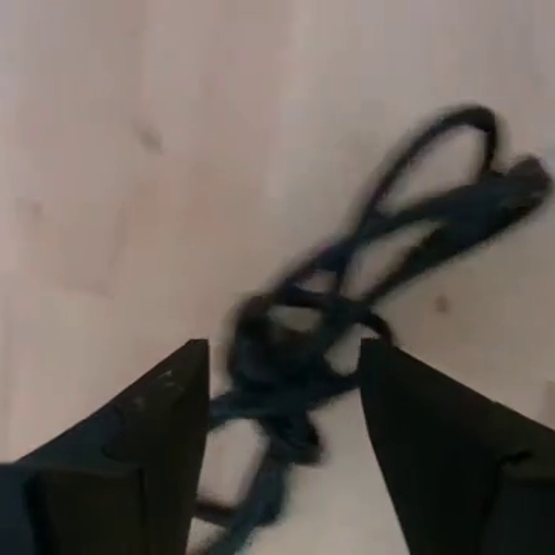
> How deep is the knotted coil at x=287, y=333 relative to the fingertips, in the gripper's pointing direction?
2.8 centimetres
